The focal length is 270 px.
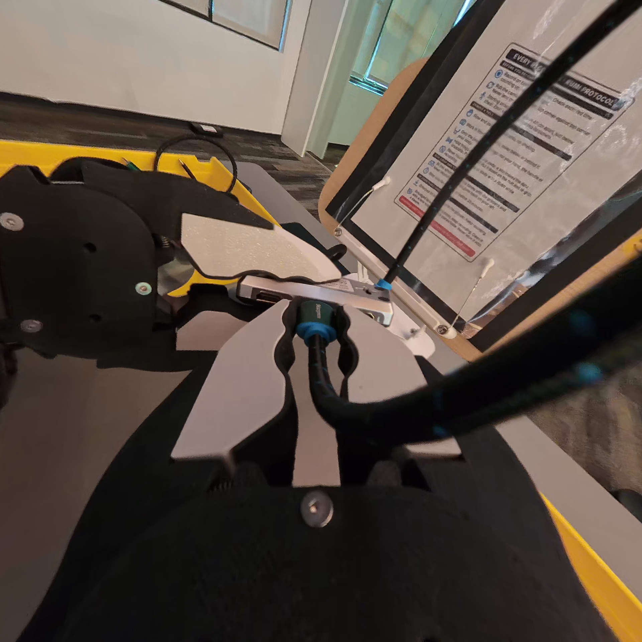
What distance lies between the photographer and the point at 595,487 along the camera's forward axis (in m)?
0.440

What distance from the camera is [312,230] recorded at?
64.0 centimetres

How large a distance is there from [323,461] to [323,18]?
3637 mm

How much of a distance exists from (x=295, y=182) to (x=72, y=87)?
1.694 meters

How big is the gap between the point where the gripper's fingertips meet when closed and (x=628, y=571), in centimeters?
57.9

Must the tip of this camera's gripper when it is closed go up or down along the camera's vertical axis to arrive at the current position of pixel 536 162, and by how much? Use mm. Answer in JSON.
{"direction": "up", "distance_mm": 155}

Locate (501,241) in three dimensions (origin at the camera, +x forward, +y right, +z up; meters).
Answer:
(0.297, 0.199, 0.088)

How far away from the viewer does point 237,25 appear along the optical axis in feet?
7.584

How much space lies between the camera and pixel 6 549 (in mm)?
193

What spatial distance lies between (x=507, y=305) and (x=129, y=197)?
0.344 metres

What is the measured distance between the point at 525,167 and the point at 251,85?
10.918 feet

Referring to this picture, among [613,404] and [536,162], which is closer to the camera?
[536,162]

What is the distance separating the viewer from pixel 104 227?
104 millimetres

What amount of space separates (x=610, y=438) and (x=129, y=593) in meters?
2.649

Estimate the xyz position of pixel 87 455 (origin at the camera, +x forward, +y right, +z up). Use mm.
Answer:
(242, -209, -121)

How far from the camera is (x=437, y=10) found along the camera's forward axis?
139.10 inches

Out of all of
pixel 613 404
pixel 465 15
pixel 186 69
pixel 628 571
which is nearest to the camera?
pixel 465 15

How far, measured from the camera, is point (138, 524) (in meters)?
0.051

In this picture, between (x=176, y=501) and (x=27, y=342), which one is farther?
(x=27, y=342)

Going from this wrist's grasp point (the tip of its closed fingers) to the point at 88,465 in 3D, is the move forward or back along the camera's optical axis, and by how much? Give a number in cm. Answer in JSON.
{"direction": "forward", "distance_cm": 9.3}

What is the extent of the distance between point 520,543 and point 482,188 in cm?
34.7

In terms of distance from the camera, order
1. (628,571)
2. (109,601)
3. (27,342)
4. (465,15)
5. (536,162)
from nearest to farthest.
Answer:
(109,601) < (27,342) < (536,162) < (465,15) < (628,571)

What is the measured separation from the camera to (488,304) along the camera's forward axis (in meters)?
0.308

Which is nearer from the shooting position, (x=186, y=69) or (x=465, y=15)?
(x=465, y=15)

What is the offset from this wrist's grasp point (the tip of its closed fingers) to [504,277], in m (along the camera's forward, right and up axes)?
(0.153, 0.205, 0.042)

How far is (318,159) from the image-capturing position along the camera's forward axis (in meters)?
3.347

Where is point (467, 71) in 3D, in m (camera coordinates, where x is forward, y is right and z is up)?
(0.296, 0.161, 0.273)
